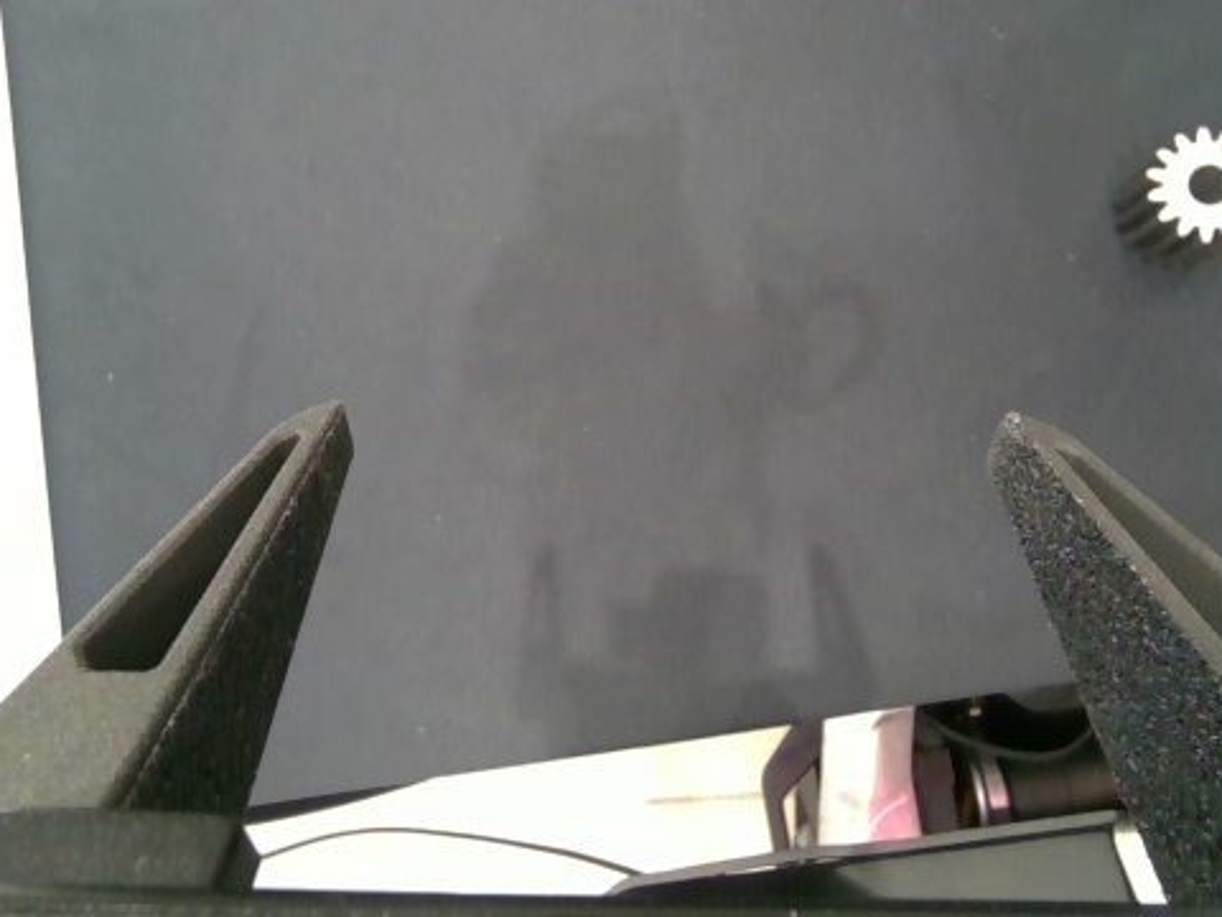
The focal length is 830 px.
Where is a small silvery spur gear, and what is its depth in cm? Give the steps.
Position in the image: (1195, 199)
Endpoints: (1182, 137), (1202, 242)
Span in the image = √((1202 - 1182)² + (242 - 137)²) = 107 px
True span ≈ 4.0 cm
Depth = focal length × true span / span in the image = 830 × 4.0 / 107 = 31.0 cm
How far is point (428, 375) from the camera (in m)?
0.344
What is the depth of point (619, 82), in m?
0.346
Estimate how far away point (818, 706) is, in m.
0.318
